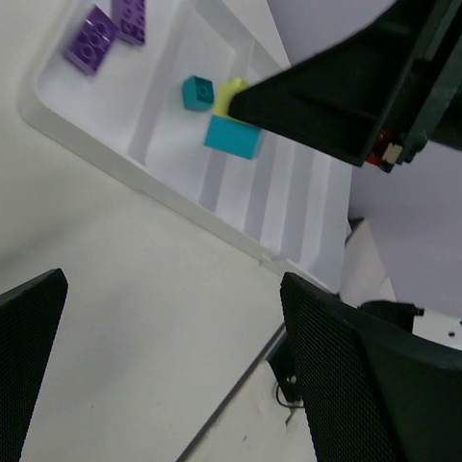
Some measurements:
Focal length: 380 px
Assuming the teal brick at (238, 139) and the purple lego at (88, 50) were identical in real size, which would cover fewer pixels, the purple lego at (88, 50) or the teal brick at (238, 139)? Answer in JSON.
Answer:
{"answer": "the purple lego"}
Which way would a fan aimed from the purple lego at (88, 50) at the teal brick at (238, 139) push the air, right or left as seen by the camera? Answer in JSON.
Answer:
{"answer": "right"}
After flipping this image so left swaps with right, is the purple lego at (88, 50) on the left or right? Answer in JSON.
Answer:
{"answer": "right"}
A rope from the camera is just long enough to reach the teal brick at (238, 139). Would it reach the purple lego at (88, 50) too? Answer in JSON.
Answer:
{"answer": "no"}
